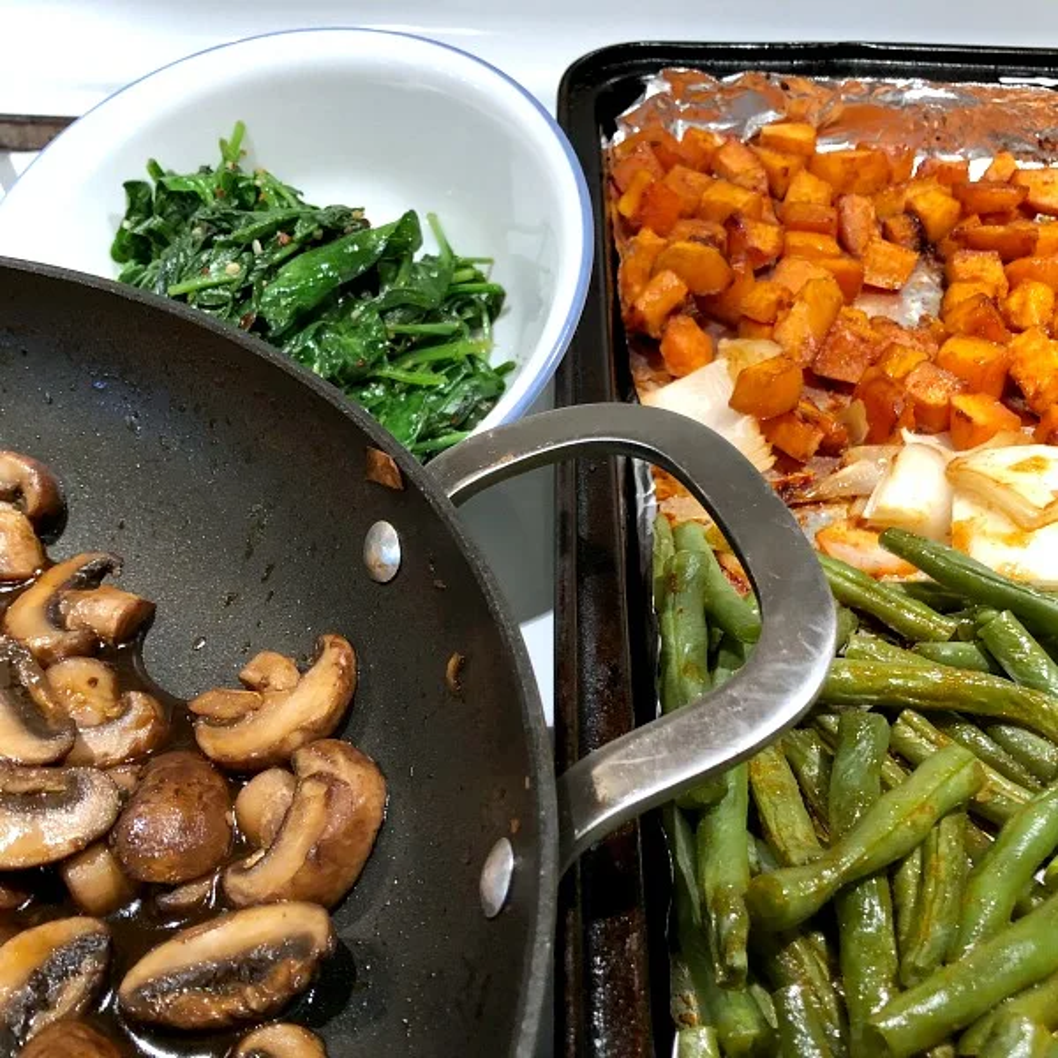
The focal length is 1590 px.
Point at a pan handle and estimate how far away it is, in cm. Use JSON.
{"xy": [762, 559], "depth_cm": 28.6}
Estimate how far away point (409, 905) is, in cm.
29.1
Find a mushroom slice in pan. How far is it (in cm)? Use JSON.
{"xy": [230, 968], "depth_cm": 27.5}
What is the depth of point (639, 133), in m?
0.498
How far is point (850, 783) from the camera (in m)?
0.327
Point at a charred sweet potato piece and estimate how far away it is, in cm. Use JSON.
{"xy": [767, 388], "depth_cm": 41.7}
